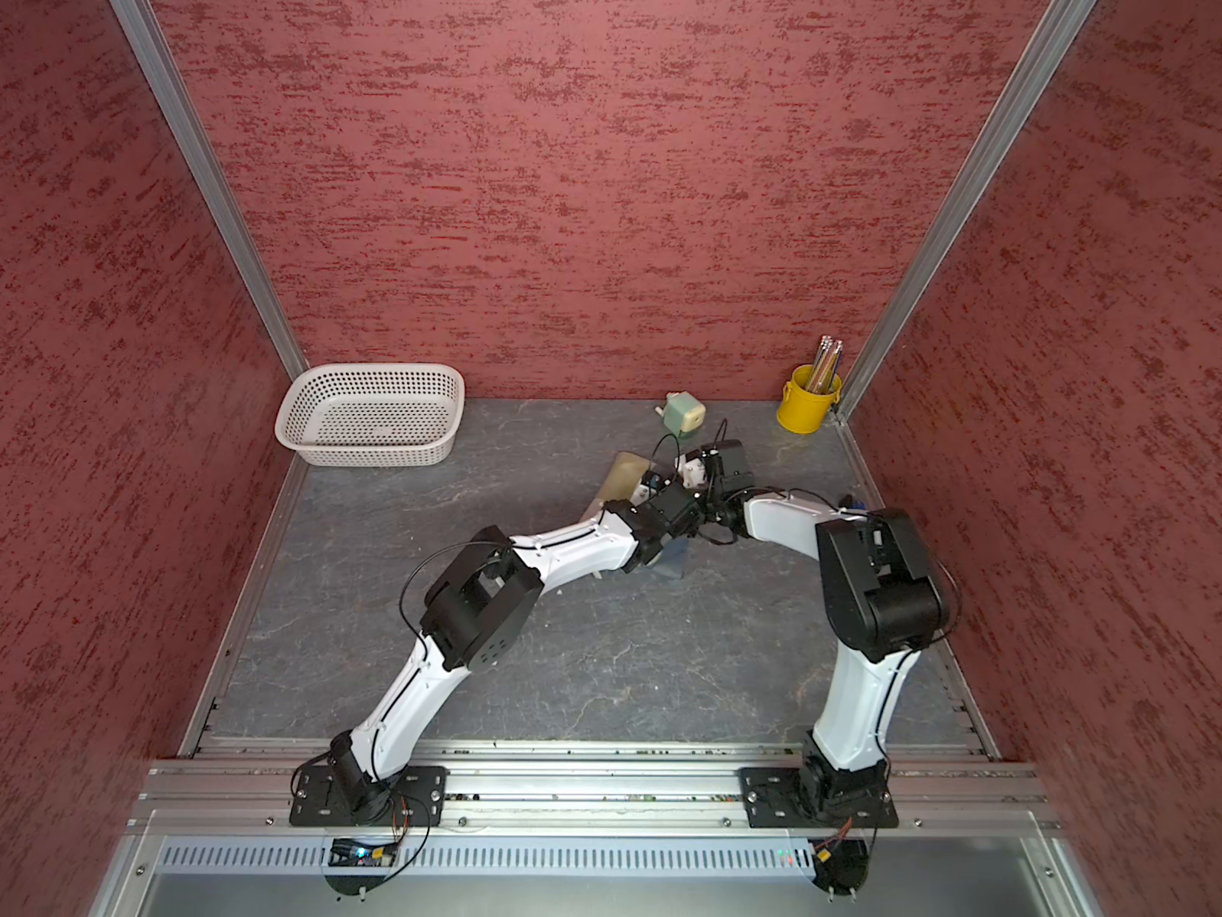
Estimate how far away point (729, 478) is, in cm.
81.5
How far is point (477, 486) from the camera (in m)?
1.086
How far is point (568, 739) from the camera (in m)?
0.803
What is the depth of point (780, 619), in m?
0.927
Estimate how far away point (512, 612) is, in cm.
54.5
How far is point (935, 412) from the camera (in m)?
0.986
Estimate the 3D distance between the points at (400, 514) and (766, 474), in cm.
72.8
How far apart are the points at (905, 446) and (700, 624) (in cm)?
54.6
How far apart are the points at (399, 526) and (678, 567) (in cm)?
51.4
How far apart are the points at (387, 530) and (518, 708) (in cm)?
40.6
